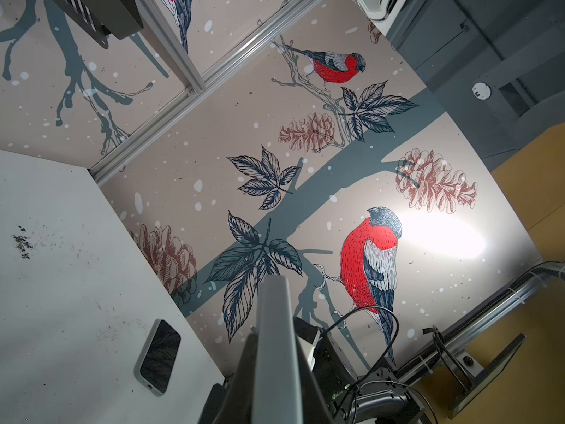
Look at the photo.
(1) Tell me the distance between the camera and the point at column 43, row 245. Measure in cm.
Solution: roughly 42.7 centimeters
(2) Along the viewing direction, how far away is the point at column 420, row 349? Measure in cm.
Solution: roughly 74.1 centimeters
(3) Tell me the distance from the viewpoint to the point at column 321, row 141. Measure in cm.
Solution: roughly 71.5 centimeters
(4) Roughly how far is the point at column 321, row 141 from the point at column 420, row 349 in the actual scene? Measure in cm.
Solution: roughly 65.1 centimeters
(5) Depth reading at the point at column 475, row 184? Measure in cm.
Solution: roughly 70.7 centimeters
